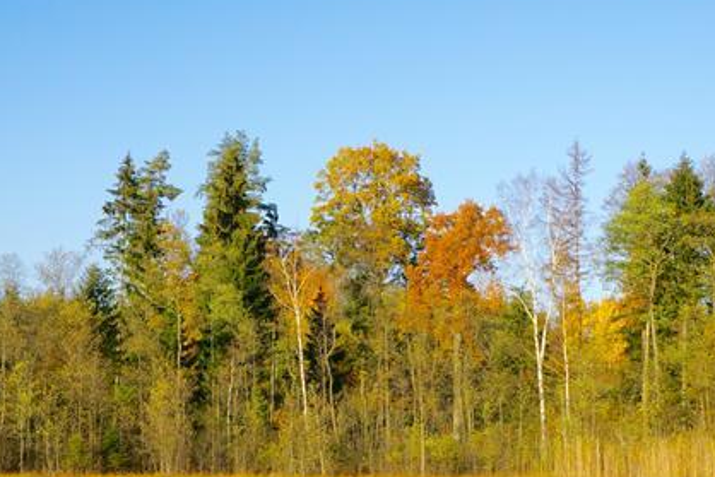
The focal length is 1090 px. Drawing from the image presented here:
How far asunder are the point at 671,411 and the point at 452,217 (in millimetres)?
13925

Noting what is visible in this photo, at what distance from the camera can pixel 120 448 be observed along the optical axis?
2014 inches

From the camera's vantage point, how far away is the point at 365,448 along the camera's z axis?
4545cm

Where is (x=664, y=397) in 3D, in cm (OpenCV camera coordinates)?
(1320, 684, 4607)

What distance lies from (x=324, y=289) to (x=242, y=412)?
22.3 ft

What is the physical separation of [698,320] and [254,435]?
2025cm

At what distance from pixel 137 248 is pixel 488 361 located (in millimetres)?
20457

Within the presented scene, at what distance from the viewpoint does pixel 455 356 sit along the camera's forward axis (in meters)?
44.8

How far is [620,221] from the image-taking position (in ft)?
170

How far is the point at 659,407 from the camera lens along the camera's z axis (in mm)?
43129

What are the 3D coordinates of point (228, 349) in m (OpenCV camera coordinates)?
(-6.02, 5.24, 51.10)

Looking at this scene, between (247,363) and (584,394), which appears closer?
(584,394)

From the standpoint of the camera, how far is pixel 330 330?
167 ft

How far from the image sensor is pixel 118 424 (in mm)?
51475

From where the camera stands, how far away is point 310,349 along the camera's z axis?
50186 millimetres

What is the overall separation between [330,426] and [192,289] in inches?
467

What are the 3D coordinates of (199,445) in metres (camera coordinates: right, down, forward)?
(-7.12, 9.35, 48.89)

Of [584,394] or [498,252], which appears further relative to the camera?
[498,252]

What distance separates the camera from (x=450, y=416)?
46.3m

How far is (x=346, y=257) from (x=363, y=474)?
1160cm
